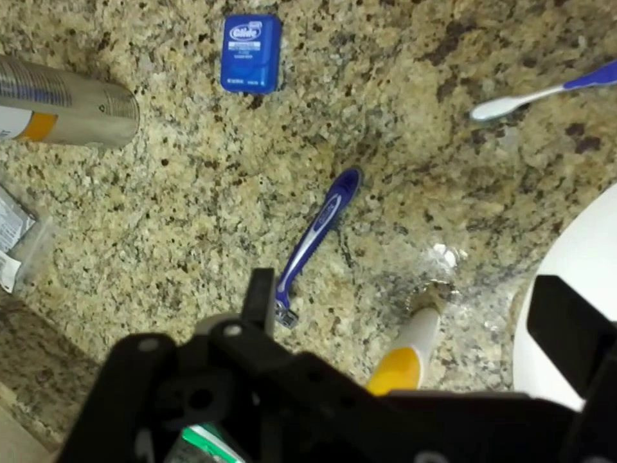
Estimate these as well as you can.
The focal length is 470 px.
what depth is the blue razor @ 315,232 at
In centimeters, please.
The blue razor @ 315,232 is at a depth of 31.9 centimeters.
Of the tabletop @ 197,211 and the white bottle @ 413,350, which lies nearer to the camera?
Looking at the tabletop @ 197,211 and the white bottle @ 413,350, what sits nearer the lens is the white bottle.
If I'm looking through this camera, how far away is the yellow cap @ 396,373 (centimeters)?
Relative to the camera, the yellow cap @ 396,373 sits at a depth of 21.1 centimeters.
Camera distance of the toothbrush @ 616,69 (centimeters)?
The toothbrush @ 616,69 appears at a camera distance of 25.6 centimeters.
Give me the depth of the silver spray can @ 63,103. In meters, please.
The estimated depth of the silver spray can @ 63,103 from the camera is 0.328 meters.
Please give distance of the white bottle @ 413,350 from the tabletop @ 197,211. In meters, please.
Straight-line distance, the white bottle @ 413,350 to the tabletop @ 197,211: 0.216 meters.
